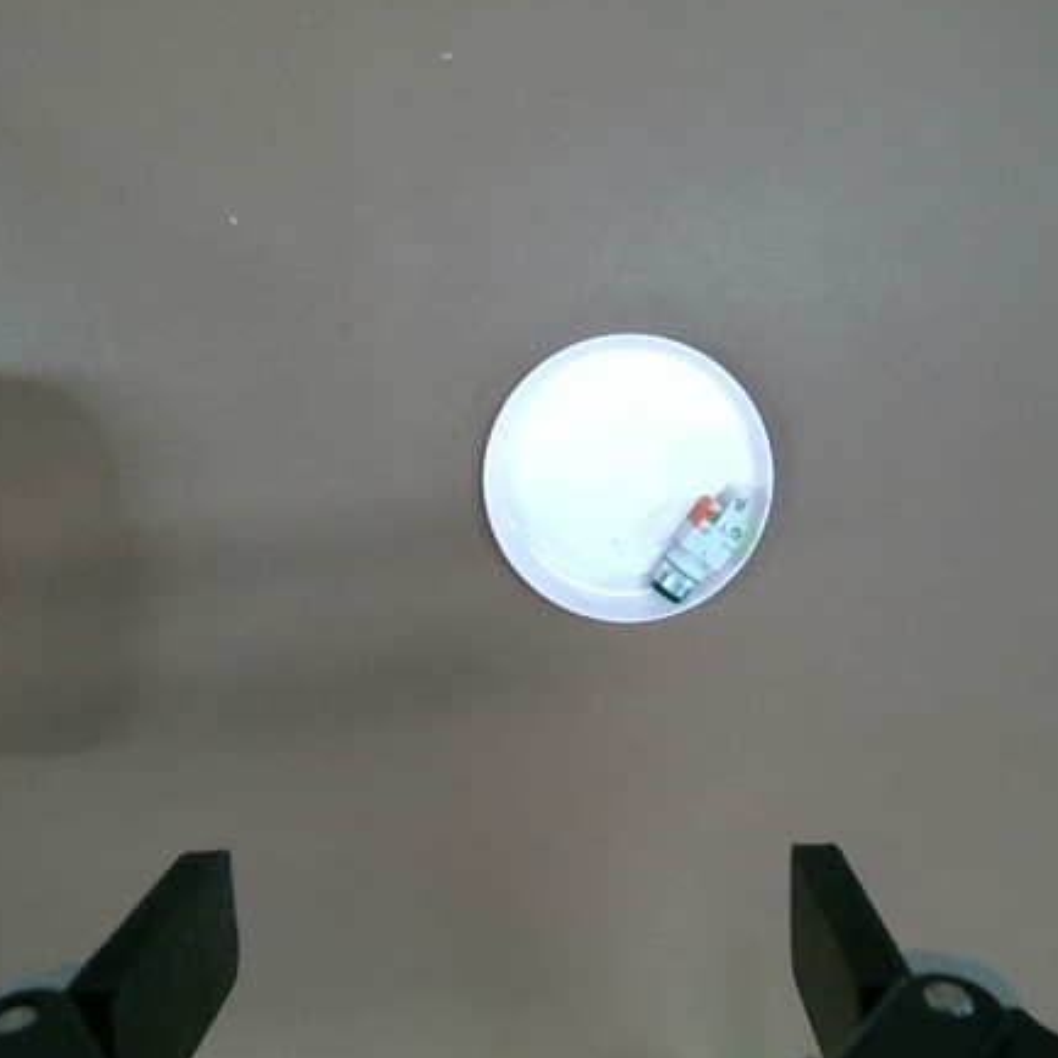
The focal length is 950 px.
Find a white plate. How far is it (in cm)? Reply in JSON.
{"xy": [631, 426], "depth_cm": 61.3}
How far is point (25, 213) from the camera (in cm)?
59.0
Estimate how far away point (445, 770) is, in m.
0.65
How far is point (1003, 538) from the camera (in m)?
0.63
